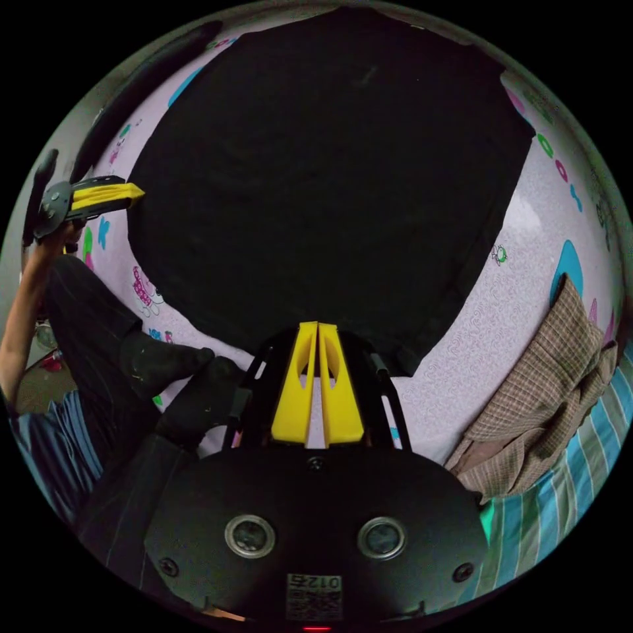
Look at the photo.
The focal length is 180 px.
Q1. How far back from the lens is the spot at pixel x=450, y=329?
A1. 13.9 centimetres.

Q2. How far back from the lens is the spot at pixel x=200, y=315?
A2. 17.8 centimetres.

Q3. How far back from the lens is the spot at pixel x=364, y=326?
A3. 15.3 centimetres.

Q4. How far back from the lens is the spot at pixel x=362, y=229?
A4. 12.8 centimetres.

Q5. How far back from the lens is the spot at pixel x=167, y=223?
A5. 14.6 centimetres.

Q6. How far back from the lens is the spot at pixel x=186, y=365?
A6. 15.3 centimetres.

